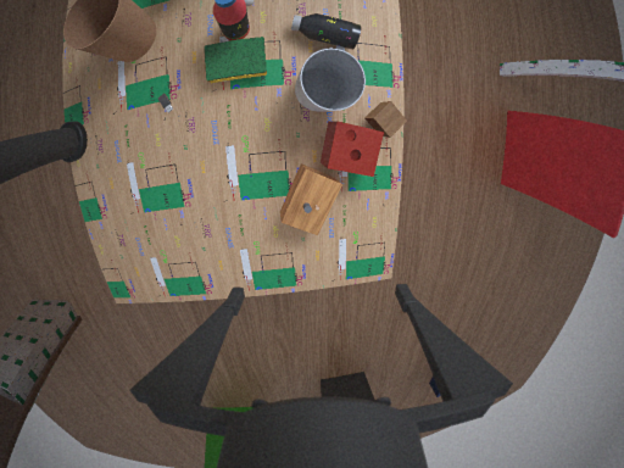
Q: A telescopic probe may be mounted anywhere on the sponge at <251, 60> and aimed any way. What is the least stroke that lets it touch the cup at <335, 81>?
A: 55 mm.
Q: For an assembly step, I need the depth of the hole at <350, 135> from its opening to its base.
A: 8 mm.
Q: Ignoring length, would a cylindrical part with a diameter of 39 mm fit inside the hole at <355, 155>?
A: No.
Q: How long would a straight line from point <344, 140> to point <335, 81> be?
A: 131 mm.
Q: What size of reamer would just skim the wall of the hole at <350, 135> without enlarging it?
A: 20 mm.
